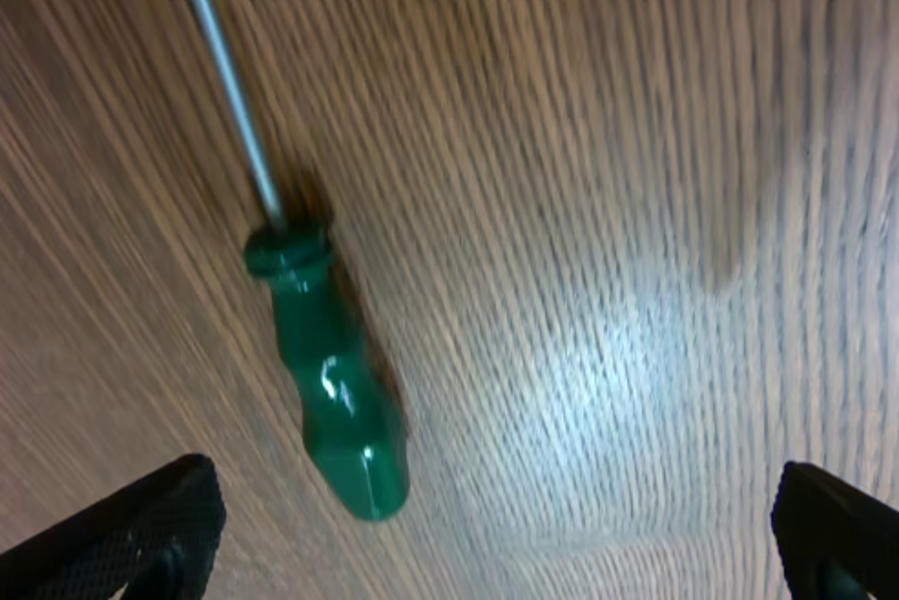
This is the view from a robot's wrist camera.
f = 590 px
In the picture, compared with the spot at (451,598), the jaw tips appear higher.
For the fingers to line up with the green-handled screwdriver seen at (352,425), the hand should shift 0.030 m to the left.
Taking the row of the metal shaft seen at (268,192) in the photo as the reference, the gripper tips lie below it.
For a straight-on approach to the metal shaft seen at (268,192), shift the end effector 0.044 m to the left and 0.037 m up.
